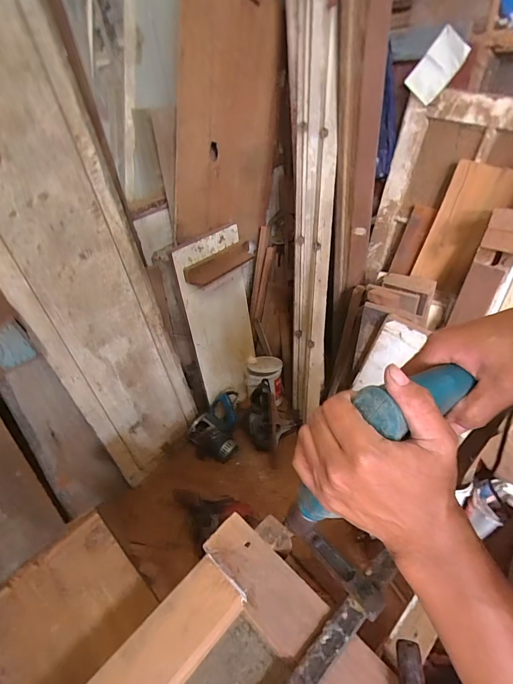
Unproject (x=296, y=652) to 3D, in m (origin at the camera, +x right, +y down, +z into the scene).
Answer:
(0.048, 0.368, 0.414)

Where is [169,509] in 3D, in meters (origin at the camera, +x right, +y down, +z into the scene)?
(-0.330, 0.635, 1.325)

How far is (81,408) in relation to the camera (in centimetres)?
120.7

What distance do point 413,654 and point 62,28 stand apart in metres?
1.32

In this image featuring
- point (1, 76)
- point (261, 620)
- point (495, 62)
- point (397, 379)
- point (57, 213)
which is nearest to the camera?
point (397, 379)

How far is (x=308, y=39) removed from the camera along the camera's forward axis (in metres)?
1.31

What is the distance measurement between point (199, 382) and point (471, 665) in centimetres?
165.0

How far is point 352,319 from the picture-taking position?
1.60m

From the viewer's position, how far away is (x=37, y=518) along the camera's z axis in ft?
3.67

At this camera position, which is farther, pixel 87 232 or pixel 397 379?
pixel 87 232

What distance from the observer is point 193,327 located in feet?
4.72

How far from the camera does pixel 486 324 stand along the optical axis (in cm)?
29.8

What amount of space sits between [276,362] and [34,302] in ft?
3.57

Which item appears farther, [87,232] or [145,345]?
[145,345]

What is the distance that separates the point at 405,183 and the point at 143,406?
1.40 meters

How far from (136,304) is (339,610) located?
3.442ft

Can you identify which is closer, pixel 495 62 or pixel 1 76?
pixel 1 76

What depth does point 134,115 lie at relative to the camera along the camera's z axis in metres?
1.14

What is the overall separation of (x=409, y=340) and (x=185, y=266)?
85.6 cm

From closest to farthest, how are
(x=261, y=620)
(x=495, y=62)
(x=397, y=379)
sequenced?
(x=397, y=379)
(x=261, y=620)
(x=495, y=62)

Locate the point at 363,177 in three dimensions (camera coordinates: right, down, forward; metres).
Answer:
(0.458, -0.702, 1.488)

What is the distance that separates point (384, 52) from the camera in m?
1.45

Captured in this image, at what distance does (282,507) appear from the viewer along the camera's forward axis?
139.1 cm
